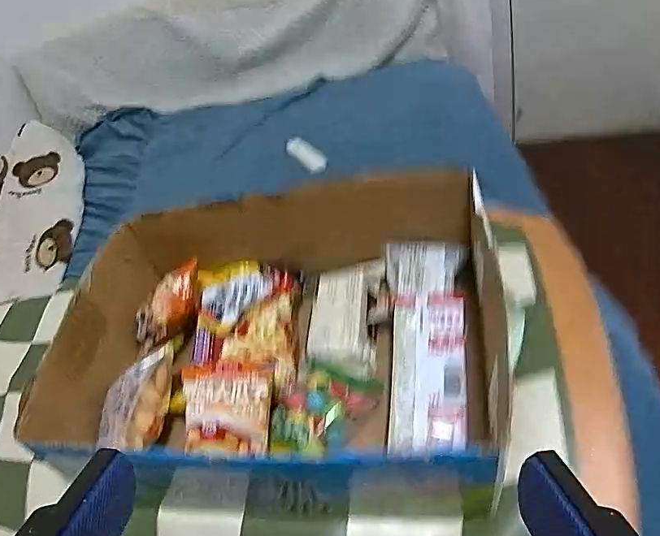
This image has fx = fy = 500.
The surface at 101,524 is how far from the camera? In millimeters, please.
84 millimeters.
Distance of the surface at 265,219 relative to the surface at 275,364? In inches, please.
5.1 inches.
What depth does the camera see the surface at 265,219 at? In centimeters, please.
43.8 centimeters.
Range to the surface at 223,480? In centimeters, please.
27.4 centimeters.
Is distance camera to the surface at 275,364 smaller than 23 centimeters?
Nope.
